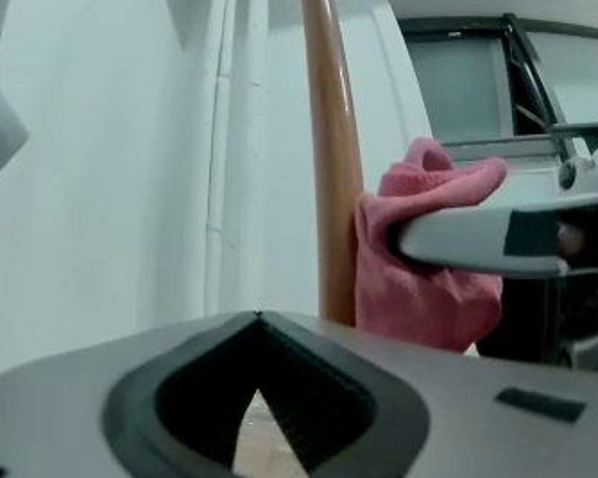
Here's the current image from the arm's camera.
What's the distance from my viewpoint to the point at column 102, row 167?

~0.622 m

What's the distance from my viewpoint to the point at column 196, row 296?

~0.784 m

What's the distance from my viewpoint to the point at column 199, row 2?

~0.922 m

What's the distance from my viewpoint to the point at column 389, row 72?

~0.912 m

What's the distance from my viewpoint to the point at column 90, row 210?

~0.601 m

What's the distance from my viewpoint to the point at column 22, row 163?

~0.386 m

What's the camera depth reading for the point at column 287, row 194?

~0.806 m

